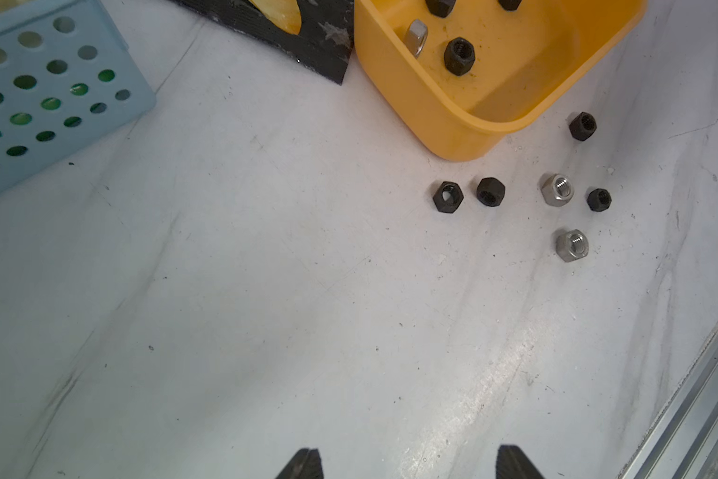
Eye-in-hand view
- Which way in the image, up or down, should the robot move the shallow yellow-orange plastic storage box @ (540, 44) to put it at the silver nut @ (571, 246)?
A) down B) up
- A
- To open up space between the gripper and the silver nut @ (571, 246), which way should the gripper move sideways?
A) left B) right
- A
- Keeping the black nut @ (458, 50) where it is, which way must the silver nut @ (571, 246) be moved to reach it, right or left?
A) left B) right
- A
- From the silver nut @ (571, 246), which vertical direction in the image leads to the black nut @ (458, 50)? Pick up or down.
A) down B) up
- B
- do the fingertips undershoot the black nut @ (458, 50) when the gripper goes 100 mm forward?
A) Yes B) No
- A
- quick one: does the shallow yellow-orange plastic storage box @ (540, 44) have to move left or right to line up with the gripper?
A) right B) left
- B
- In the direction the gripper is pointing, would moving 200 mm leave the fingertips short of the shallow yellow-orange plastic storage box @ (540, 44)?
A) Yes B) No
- A
